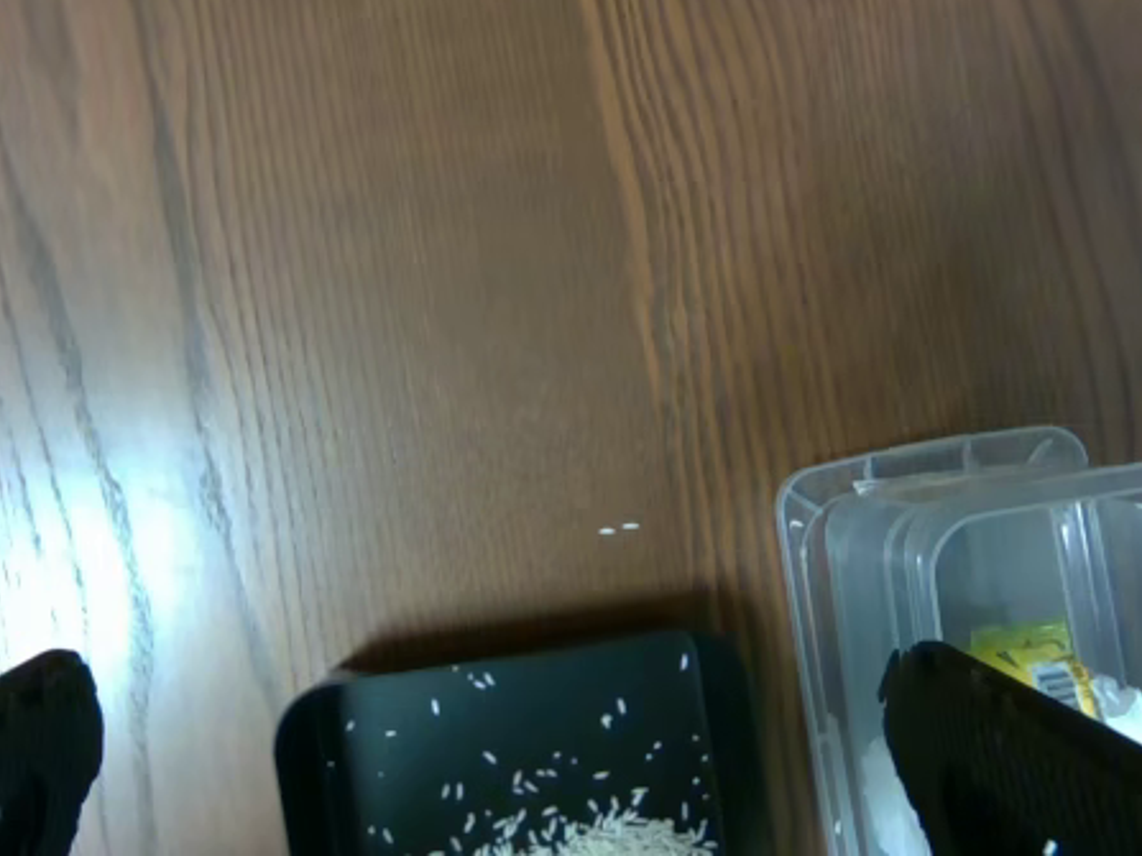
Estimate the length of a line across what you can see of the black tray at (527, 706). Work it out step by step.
Actual size ~ 20.7 cm
Opposite edges: (277, 743), (752, 743)
Size in the image = 752 - 277 = 475 px
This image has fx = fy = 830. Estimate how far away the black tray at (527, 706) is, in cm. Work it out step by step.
Depth = focal length * actual size / size in the image = 830 * 20.7 / 475 = 36.2 cm
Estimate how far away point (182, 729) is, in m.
0.357
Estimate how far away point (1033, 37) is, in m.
0.376
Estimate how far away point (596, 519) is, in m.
0.365
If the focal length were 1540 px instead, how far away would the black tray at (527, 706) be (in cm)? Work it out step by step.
Depth = focal length * actual size / size in the image = 1540 * 20.7 / 475 = 67.1 cm
